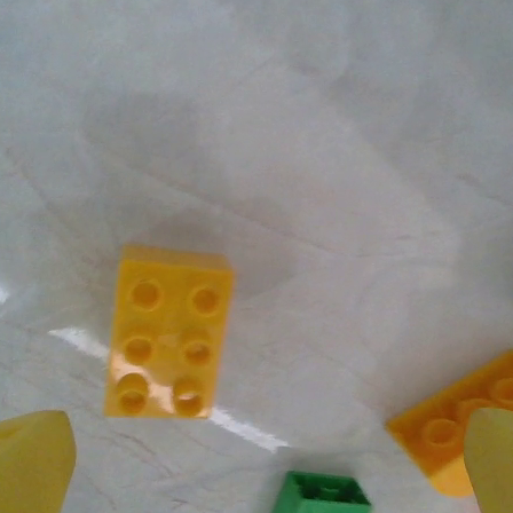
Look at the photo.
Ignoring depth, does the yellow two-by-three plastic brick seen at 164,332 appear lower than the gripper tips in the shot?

no

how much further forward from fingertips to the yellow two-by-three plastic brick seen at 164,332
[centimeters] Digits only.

3.7

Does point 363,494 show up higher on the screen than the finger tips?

no

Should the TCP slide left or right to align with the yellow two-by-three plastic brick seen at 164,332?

left

